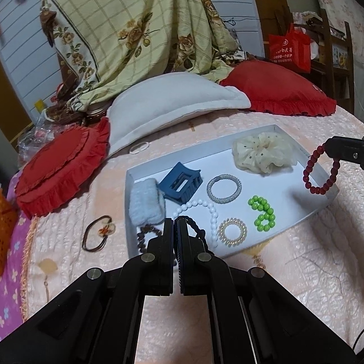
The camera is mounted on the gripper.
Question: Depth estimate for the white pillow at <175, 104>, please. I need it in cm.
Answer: The white pillow at <175, 104> sits about 39.1 cm away.

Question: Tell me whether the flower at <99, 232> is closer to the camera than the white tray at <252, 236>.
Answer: No.

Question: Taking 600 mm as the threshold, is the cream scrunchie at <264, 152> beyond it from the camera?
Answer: No.

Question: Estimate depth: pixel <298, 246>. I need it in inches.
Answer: 7.6 in.

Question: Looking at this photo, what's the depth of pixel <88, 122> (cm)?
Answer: Estimated at 75.8 cm.

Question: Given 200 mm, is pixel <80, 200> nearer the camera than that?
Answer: No.

